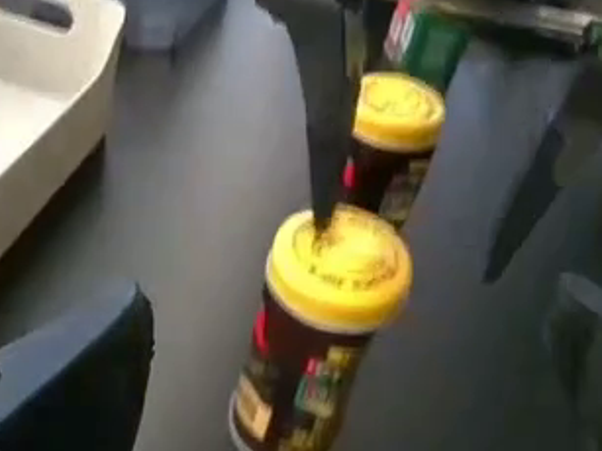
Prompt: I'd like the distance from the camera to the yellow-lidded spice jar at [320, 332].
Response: 20.5 cm

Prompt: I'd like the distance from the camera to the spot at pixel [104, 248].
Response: 33.7 cm

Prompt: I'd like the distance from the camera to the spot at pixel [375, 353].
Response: 32.5 cm

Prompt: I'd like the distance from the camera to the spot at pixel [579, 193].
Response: 47.6 cm

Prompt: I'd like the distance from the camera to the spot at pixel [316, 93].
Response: 19.7 cm

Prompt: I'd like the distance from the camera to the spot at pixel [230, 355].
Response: 30.4 cm

